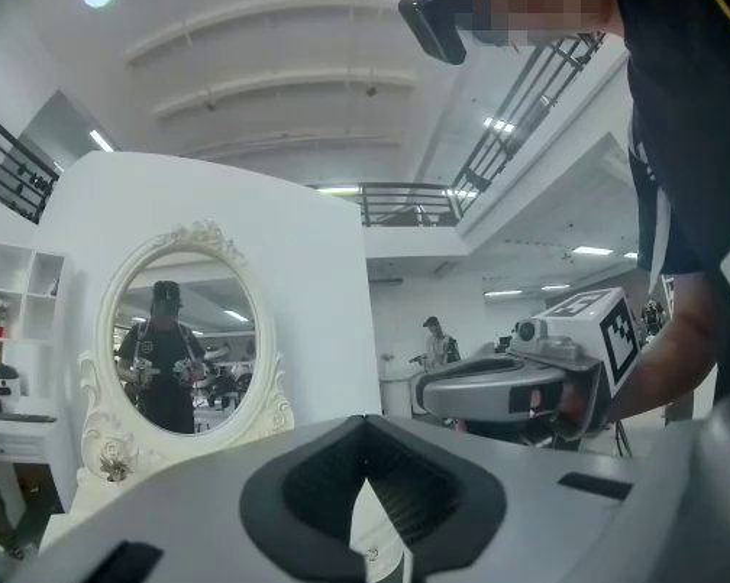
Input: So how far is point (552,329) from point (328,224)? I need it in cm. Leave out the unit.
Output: 121.8
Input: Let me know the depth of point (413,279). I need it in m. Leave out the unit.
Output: 4.098
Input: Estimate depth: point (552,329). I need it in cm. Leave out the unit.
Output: 16.2
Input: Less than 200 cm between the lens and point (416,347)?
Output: No
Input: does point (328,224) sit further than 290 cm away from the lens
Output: No
